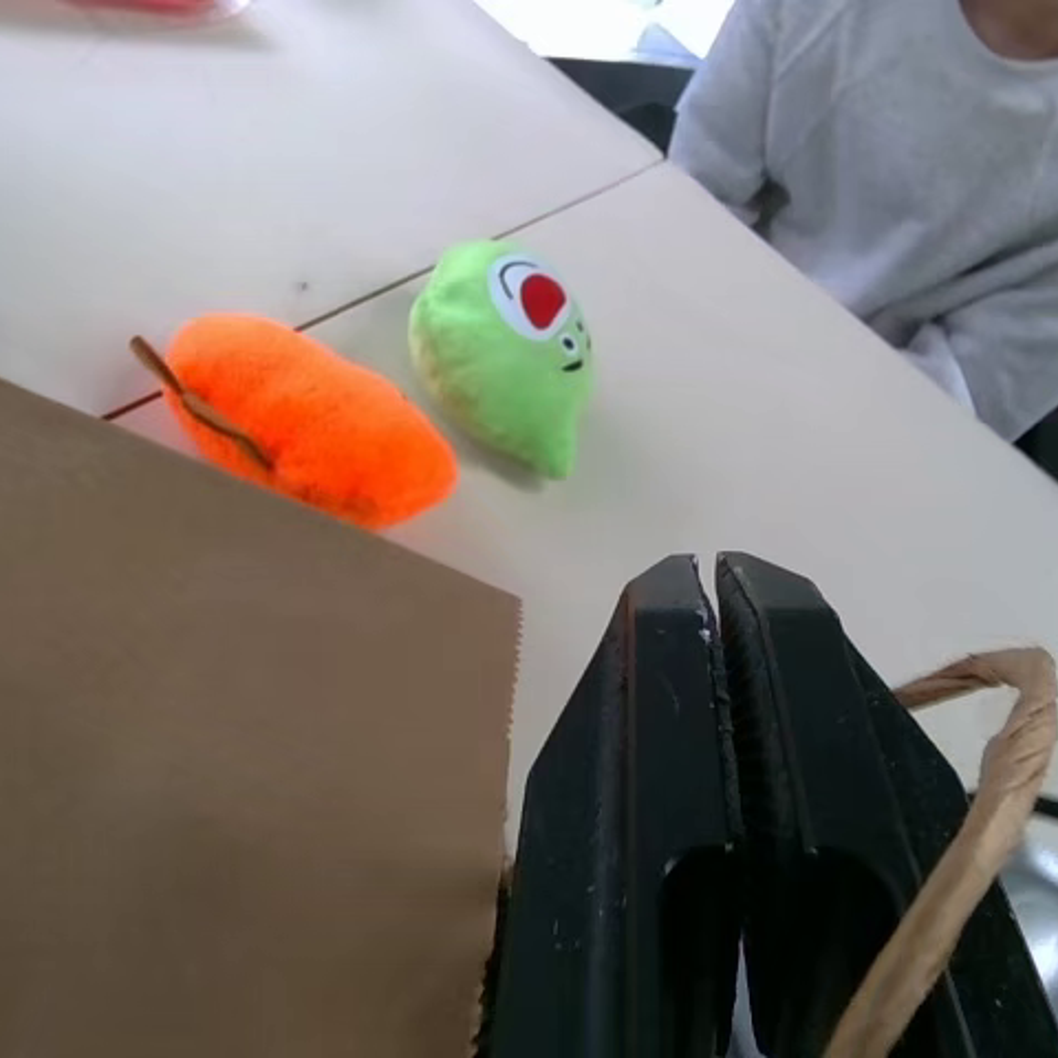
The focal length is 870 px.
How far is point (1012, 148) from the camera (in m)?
0.658
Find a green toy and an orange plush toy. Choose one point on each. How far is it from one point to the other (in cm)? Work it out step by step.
Green toy: at (499, 336), depth ≈ 31.1 cm
Orange plush toy: at (274, 408), depth ≈ 24.6 cm
Difference across the image ≈ 6.5 cm
Depth difference = 31.1 - 24.6 = 6.5 cm
Total distance = √(difference across the image² + depth difference²) = √(6.5² + 6.5²) = 9.2 cm
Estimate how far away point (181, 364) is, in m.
0.246
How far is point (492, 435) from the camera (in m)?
0.324
